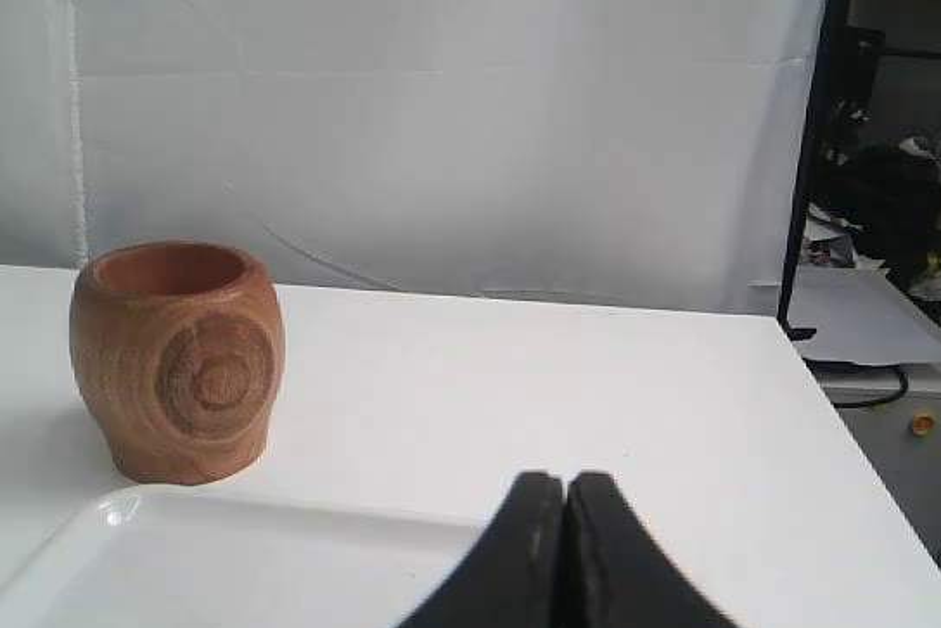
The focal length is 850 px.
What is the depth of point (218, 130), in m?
0.749
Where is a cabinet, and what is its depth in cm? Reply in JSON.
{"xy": [908, 417], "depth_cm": 101.9}
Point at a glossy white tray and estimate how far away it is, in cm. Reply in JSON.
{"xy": [189, 625], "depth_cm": 36.8}
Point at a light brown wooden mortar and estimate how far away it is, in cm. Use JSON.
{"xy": [179, 362], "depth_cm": 41.6}
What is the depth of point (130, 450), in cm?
44.5
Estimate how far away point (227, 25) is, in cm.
71.2
